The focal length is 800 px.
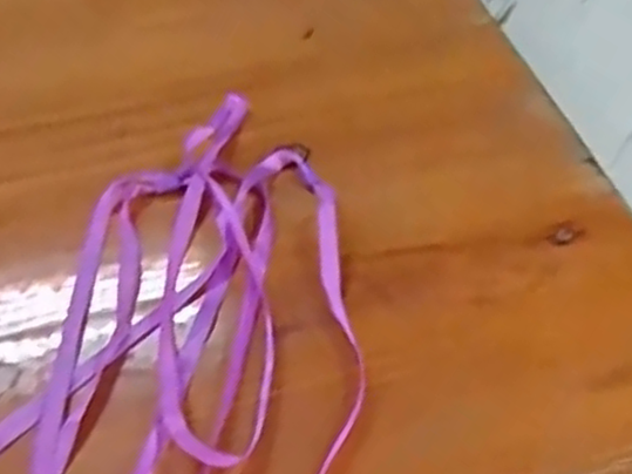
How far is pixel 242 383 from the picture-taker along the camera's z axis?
0.391 m

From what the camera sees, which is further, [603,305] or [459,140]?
[459,140]

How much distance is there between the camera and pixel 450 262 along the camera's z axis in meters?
0.435

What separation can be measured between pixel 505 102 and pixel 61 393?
12.65 inches

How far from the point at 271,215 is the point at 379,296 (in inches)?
3.33

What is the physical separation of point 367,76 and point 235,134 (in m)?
0.103

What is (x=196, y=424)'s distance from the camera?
0.374 metres

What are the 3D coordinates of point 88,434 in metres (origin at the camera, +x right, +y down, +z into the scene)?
(-0.105, 0.093, 0.379)

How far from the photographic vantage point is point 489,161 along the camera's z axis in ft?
1.594

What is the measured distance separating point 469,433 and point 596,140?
0.279 metres

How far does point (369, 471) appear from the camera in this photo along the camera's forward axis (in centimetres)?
35.3

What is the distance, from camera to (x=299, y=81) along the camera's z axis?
0.569 m

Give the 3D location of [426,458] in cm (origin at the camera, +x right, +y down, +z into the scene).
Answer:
(5.0, 10.0, 35.5)

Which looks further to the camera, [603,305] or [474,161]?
[474,161]

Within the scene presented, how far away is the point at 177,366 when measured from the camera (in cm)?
39.8

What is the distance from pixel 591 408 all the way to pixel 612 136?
0.258m

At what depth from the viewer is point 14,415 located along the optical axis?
1.301ft

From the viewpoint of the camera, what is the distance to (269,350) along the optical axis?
40.5 cm

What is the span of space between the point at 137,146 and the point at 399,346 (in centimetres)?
23.3

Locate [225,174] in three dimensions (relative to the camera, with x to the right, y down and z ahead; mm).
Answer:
(-54, -37, 500)
